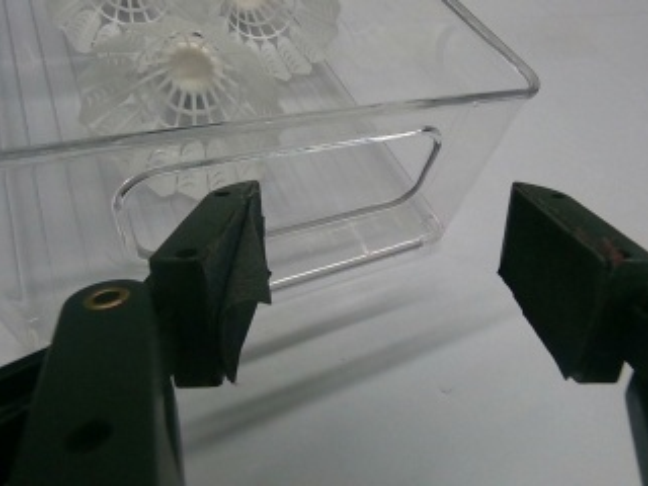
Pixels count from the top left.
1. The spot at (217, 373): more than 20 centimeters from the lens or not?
No
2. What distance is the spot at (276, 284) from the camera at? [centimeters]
15.9 centimeters
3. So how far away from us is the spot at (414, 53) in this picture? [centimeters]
27.9 centimeters
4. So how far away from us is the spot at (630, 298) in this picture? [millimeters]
73 millimeters
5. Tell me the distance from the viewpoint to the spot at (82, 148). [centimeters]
8.0 centimeters
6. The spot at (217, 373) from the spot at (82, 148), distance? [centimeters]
4.6 centimeters
